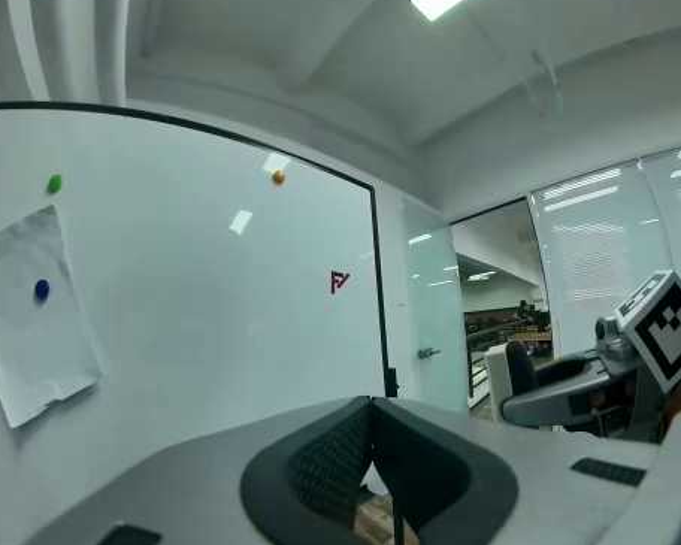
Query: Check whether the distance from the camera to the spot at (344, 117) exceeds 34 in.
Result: yes
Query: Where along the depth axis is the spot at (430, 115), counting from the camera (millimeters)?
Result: Depth: 2242 mm.
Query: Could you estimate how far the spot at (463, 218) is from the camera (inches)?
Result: Roughly 93.8 in from the viewpoint.
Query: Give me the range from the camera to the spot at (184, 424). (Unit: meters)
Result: 0.311 m or so.
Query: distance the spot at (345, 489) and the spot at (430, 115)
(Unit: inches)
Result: Close to 121.8 in.
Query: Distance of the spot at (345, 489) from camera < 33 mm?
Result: no
